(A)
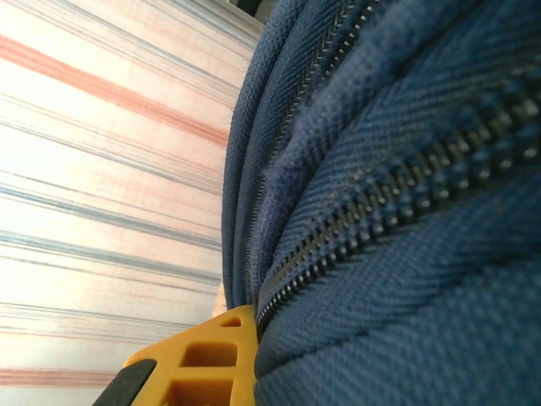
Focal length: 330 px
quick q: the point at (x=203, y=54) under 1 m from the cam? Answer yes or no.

yes

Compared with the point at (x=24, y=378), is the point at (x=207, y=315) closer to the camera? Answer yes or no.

no

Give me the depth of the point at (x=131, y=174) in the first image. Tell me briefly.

0.641 m from the camera.

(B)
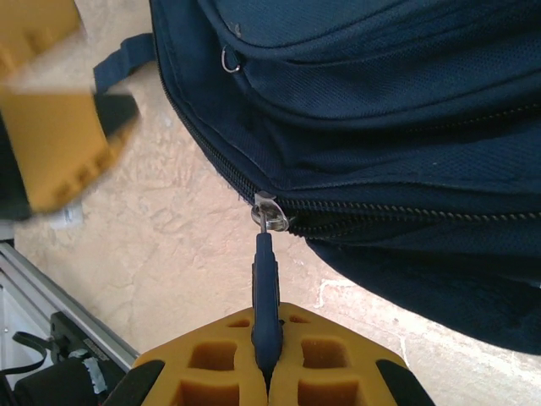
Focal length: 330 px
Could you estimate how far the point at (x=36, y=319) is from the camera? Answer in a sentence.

I'd say 0.463 m.

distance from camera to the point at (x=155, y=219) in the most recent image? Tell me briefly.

Looks like 0.270 m.

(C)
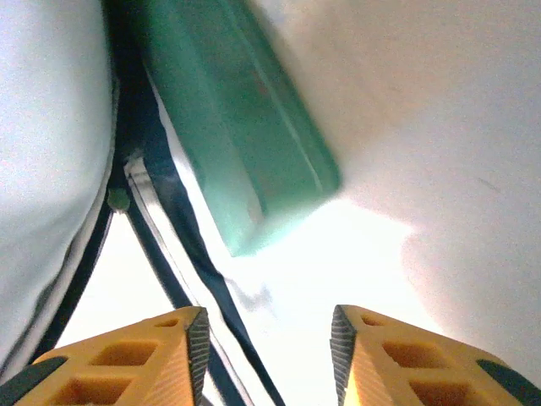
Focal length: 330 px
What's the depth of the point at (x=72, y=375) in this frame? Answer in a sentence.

It's roughly 0.059 m from the lens.

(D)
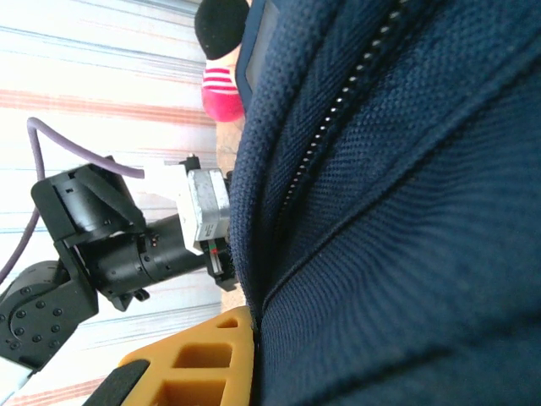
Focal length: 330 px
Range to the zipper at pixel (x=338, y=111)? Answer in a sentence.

I'd say 0.067 m.

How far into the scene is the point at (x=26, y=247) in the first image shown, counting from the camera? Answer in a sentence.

It's 0.563 m away.

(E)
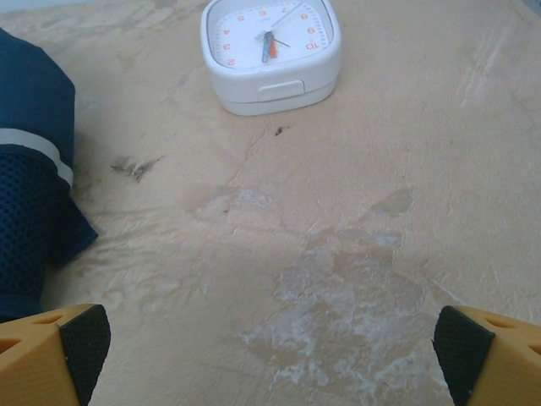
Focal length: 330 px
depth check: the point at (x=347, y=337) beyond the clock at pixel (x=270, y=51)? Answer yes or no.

no

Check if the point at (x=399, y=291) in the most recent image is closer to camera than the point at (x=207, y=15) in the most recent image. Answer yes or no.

yes

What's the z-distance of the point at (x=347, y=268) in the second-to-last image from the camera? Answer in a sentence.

That's 0.063 m.

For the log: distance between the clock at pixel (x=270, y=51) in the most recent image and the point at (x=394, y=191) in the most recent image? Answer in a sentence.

It's about 0.122 m.

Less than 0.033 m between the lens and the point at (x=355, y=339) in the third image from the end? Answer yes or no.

no

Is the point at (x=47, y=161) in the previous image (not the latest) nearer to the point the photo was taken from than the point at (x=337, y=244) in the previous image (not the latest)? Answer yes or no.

no

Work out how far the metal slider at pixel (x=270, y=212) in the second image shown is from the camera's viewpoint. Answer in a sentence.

The depth is 0.117 m.

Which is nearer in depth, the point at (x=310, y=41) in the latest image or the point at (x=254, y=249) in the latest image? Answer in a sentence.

The point at (x=254, y=249) in the latest image is closest.

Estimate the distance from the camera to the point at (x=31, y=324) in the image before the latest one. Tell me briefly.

Around 0.261 m.

